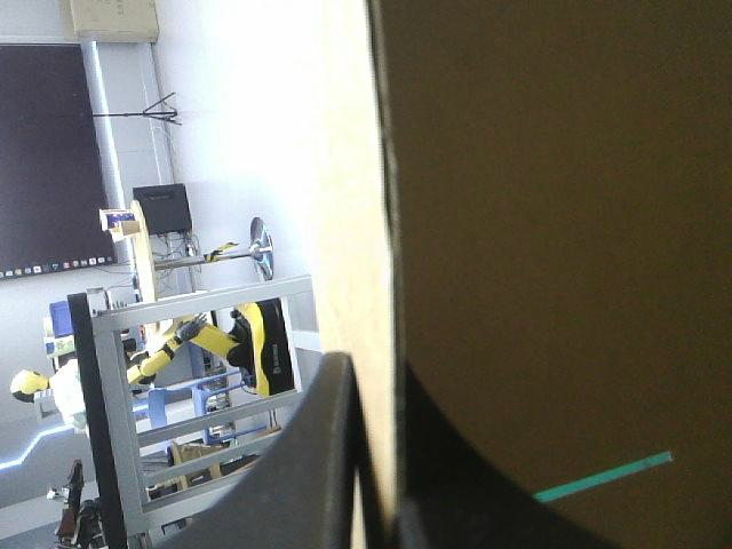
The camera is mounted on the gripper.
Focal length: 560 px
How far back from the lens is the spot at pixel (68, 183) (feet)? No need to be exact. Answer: 14
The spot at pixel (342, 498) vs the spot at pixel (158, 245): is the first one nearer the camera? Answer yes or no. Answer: Yes
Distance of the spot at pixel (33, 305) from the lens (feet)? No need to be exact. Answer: 14
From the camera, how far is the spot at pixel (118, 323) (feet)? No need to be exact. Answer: 4
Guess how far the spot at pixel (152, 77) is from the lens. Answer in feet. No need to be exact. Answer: 15
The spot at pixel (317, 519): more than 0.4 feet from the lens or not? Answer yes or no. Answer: No
